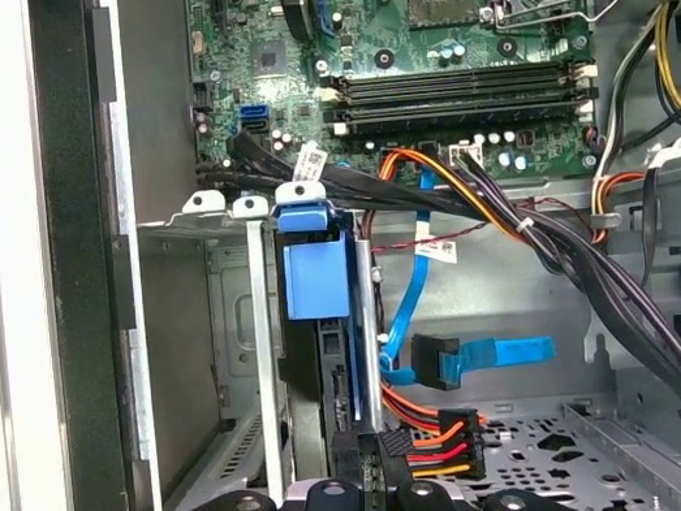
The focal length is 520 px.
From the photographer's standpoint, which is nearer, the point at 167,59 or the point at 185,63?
the point at 167,59

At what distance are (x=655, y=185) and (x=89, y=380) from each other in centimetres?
25.6

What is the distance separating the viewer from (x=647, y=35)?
0.983ft

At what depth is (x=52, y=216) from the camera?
6.52 inches

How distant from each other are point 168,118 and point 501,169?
19.2 cm

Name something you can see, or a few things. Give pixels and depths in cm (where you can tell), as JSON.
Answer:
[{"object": "bright blue flat data cable", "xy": [475, 356]}, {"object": "green motherboard", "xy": [416, 18], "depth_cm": 31.5}]

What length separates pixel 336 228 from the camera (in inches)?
7.39

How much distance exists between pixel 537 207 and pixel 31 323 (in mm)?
342

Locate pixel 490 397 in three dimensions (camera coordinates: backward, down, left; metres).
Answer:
(-0.335, 0.092, -0.097)

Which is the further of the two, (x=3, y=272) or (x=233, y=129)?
(x=3, y=272)

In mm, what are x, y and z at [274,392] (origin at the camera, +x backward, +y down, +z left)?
(-184, 49, 24)

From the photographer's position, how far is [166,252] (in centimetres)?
25.6

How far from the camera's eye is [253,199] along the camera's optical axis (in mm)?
179

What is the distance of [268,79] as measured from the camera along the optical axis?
1.046 ft

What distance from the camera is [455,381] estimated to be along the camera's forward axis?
0.211 metres

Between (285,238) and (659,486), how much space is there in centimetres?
18.7

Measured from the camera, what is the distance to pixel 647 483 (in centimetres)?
22.3
